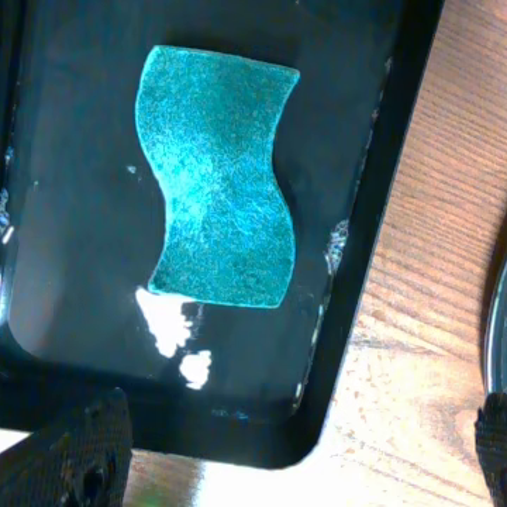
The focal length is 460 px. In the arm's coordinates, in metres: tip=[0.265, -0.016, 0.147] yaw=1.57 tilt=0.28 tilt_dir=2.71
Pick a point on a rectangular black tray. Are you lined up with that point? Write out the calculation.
Rectangular black tray: pixel (49, 55)
Where the gripper would land: (270, 268)
Gap right in the picture ≈ -0.103 m
Gap up in the picture ≈ 0.099 m
Picture right, in the arm's axes = (cos(yaw), sin(yaw)) = (cos(1.57), sin(1.57)) = (0.001, 1.000)
Picture up, in the arm's axes = (-sin(yaw), cos(yaw)) = (-1.000, 0.001)
Move = gap right * picture right + gap up * picture up = -0.103 * (0.001, 1.000) + 0.099 * (-1.000, 0.001) = (-0.099, -0.103) m
New position = tip + move = (0.265, -0.016) + (-0.099, -0.103) = (0.166, -0.119) m
Distance to move = sqrt((-0.099)^2 + (-0.103)^2) = 0.143 m
Lined up (within 0.02 m)? 0.143 >= 0.02, so no
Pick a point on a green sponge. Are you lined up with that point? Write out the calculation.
Green sponge: pixel (211, 99)
Where the gripper would land: (270, 268)
Gap right in the picture ≈ -0.027 m
Gap up in the picture ≈ 0.079 m
Picture right, in the arm's axes = (cos(yaw), sin(yaw)) = (cos(1.57), sin(1.57)) = (0.001, 1.000)
Picture up, in the arm's axes = (-sin(yaw), cos(yaw)) = (-1.000, 0.001)
Move = gap right * picture right + gap up * picture up = -0.027 * (0.001, 1.000) + 0.079 * (-1.000, 0.001) = (-0.079, -0.027) m
New position = tip + move = (0.265, -0.016) + (-0.079, -0.027) = (0.186, -0.043) m
Distance to move = sqrt((-0.079)^2 + (-0.027)^2) = 0.083 m
Lined up (within 0.02 m)? 0.083 >= 0.02, so no
